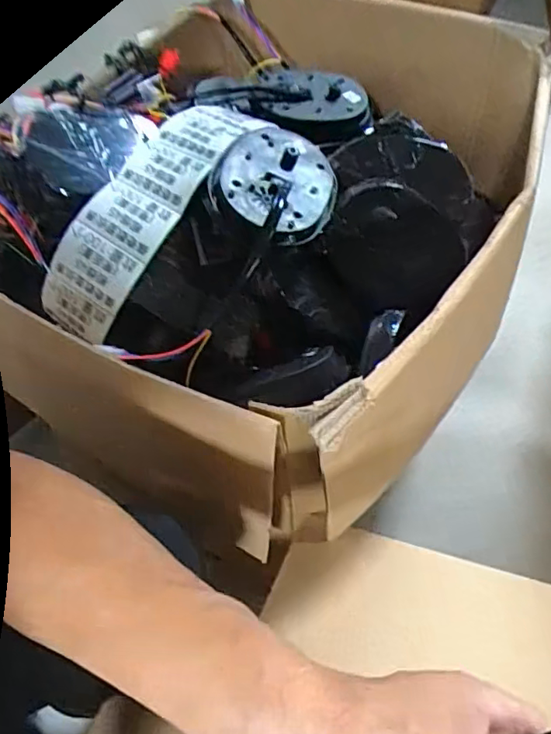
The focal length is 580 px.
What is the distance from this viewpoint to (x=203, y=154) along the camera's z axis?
596mm

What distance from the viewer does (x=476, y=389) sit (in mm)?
950

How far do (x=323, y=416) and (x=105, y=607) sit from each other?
0.199 metres

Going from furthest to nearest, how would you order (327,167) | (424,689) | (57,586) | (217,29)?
(217,29), (327,167), (57,586), (424,689)

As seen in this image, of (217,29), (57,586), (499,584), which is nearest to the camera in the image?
(57,586)

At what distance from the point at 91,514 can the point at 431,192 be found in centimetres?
51.4

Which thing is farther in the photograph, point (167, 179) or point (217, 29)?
point (217, 29)

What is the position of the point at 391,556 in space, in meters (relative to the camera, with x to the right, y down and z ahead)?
(0.117, 0.191, 0.581)

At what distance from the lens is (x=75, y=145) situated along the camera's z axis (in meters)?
0.644

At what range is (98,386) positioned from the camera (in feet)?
1.635

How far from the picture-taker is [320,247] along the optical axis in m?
0.627

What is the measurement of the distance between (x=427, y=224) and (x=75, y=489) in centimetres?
45.2

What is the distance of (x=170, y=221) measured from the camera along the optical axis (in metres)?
0.584

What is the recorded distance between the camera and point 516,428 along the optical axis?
93.8 centimetres

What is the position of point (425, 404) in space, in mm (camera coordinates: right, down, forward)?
(139, 35, 537)

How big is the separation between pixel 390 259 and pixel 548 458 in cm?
49.4

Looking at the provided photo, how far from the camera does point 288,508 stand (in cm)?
61.9

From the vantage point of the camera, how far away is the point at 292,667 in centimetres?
26.1

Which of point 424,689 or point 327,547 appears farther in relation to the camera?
point 327,547

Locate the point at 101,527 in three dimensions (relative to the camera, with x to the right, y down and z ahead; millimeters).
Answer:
(-102, 93, 337)

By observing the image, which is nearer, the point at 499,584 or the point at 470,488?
the point at 499,584

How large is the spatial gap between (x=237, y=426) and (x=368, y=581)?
25.5cm

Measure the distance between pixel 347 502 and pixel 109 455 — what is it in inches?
9.51
